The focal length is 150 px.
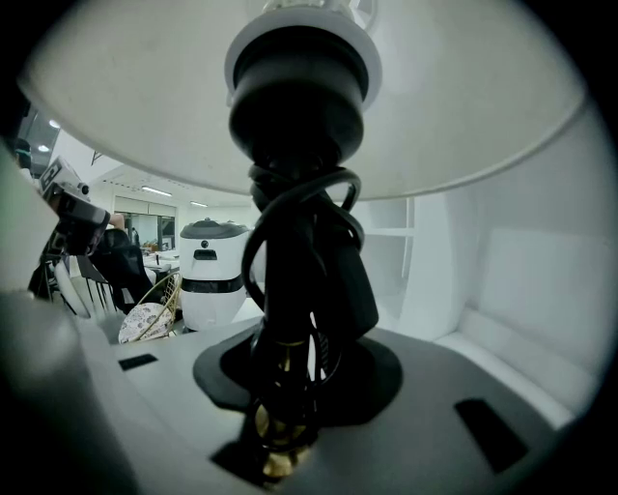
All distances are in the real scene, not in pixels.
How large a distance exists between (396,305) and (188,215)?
691.2 cm

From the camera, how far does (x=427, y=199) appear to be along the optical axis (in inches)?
7.75

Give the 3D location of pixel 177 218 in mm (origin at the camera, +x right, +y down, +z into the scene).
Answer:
(-5338, -1126, 4805)

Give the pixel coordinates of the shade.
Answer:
(464, 125)

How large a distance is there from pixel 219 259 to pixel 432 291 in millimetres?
1095

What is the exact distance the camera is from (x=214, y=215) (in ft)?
16.760

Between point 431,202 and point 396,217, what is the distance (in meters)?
0.310

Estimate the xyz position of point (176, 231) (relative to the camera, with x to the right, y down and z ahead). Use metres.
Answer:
(-5.385, -0.609, 4.832)

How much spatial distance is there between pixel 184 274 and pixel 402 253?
50.98 inches

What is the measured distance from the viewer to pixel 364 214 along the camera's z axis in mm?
467

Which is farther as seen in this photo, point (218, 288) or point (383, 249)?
point (218, 288)

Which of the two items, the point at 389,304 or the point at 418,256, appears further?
the point at 389,304

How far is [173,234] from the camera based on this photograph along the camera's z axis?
15.083 feet

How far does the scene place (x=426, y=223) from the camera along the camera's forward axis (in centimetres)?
20.3

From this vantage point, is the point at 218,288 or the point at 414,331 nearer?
the point at 414,331

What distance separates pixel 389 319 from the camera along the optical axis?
0.345 m

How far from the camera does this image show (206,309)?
0.902 m

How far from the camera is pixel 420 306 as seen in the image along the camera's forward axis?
0.740ft
